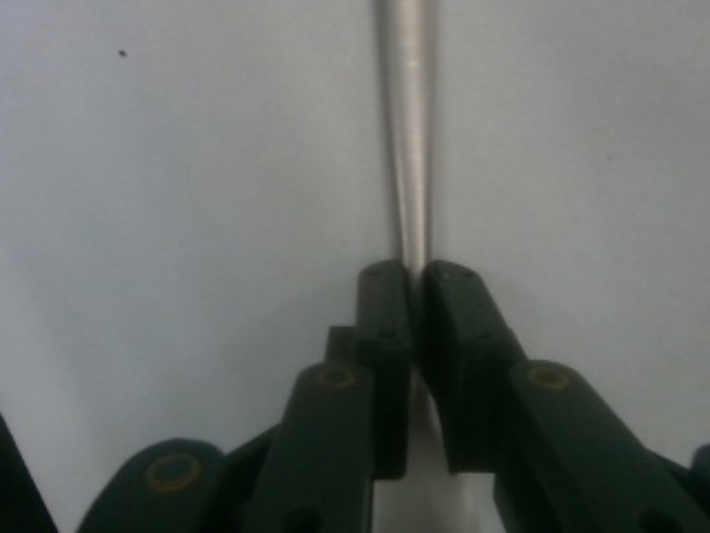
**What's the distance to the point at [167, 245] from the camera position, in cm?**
11.1

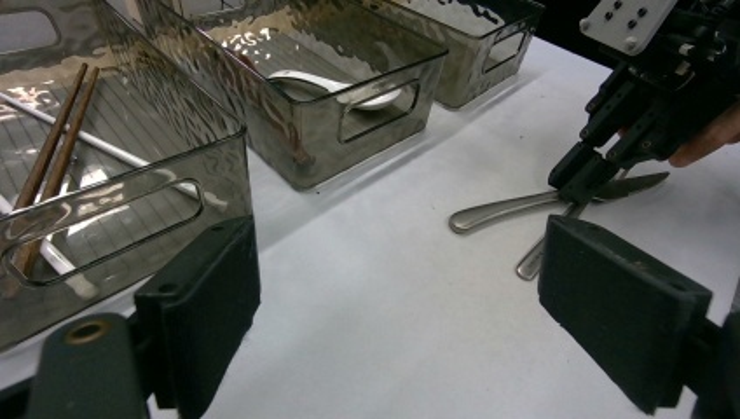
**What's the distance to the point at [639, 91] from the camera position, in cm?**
26.9

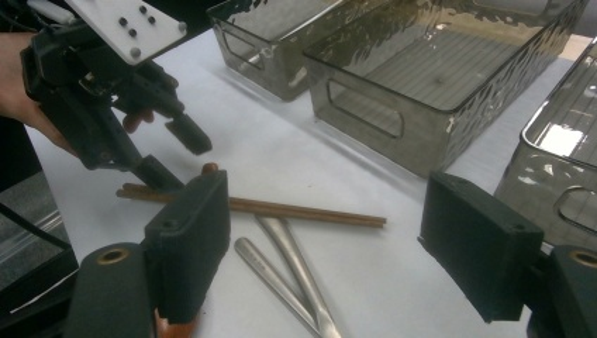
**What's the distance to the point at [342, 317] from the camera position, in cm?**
20.3

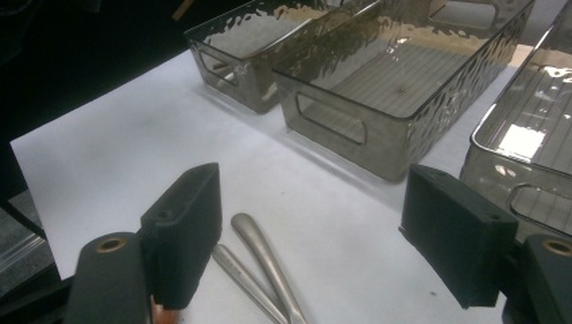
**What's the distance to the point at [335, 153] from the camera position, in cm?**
30.4

